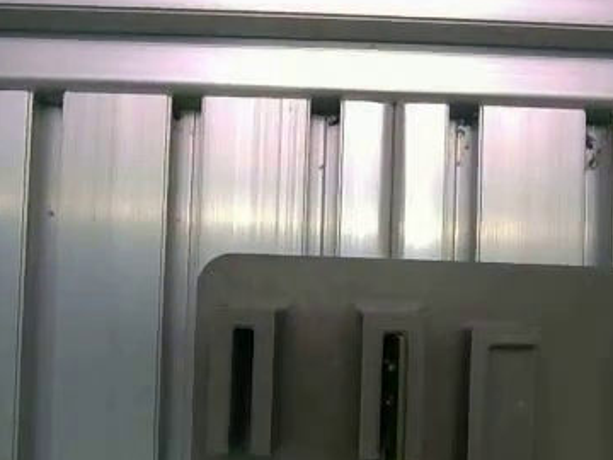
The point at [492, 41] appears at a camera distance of 19.9 centimetres.
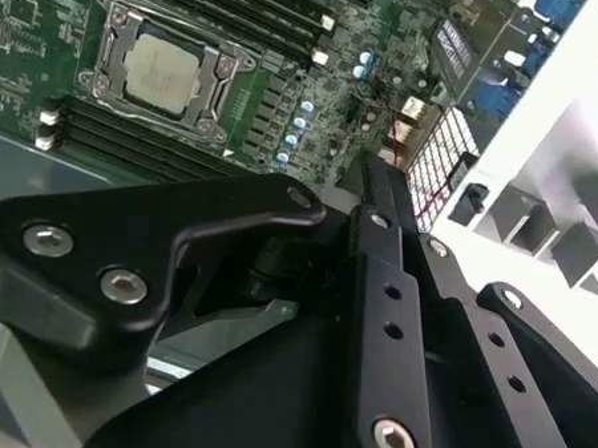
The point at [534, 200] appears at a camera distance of 37.8 centimetres.
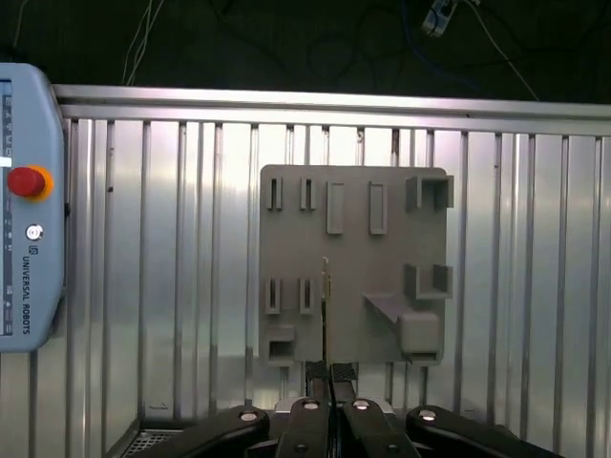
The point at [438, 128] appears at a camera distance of 43.0 centimetres.
